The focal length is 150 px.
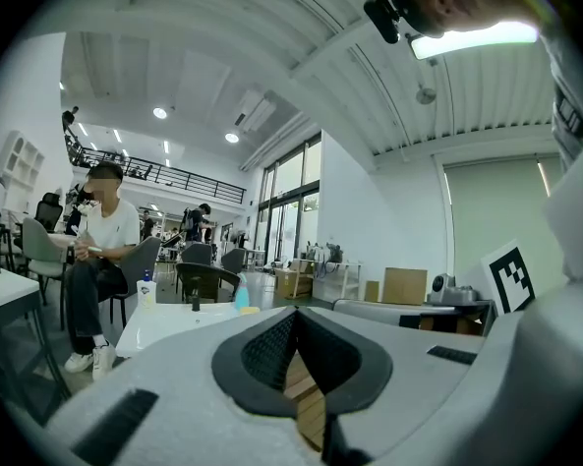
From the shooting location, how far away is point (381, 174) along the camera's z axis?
221.9 cm

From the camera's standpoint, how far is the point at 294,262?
122.98 inches

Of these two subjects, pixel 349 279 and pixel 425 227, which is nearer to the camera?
pixel 425 227

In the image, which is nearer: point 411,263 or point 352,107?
point 352,107

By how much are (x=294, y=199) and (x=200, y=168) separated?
181.73 inches

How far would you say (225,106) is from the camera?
3.832 meters

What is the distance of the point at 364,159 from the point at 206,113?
18.105 feet

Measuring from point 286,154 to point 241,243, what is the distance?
3737 millimetres

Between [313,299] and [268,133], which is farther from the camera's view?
[268,133]

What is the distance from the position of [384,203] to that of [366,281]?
132.1 cm

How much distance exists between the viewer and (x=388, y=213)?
2080 mm

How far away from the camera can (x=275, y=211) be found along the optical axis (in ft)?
16.777

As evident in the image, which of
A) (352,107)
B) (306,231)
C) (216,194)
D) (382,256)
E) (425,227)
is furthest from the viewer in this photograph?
(216,194)

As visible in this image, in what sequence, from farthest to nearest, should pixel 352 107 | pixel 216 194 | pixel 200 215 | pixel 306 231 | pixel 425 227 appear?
pixel 216 194
pixel 306 231
pixel 200 215
pixel 425 227
pixel 352 107

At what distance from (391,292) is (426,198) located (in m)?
1.471

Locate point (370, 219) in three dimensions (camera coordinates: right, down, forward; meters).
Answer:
(1.320, -0.224, 2.313)

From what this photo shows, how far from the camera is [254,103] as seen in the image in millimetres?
3617

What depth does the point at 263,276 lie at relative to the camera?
430.9 cm

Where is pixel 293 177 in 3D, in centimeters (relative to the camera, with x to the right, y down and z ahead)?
(6.0, -180.9, 465.4)

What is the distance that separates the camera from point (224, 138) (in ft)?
17.413

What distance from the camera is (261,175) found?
20.468 feet

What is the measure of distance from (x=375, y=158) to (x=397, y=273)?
1.952m

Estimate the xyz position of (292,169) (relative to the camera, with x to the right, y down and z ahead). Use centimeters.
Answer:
(2.8, -213.3, 475.9)
